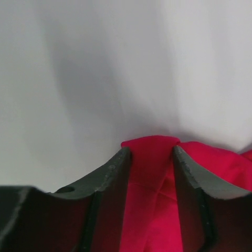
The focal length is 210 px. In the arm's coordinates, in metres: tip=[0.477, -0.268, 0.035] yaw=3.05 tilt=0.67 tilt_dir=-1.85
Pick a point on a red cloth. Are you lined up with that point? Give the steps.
Red cloth: at (150, 173)
Where the gripper would land, going straight down: (150, 151)
Error right in the picture ≈ 0.000 m
Error up in the picture ≈ -0.017 m
Picture right, in the arm's axes = (cos(yaw), sin(yaw)) = (cos(3.05), sin(3.05)) = (-0.996, 0.091)
Picture up, in the arm's axes = (-sin(yaw), cos(yaw)) = (-0.091, -0.996)
Move = error right × picture right + error up × picture up = 0.000 × (-0.996, 0.091) + (-0.017) × (-0.091, -0.996) = (0.002, 0.017) m
Goal = tip + move = (0.477, -0.268) + (0.002, 0.017) = (0.479, -0.251) m
Length of the move = √(0.002² + 0.017²) = 0.017 m
Lined up (within 0.02 m)? 0.017 < 0.02, so yes
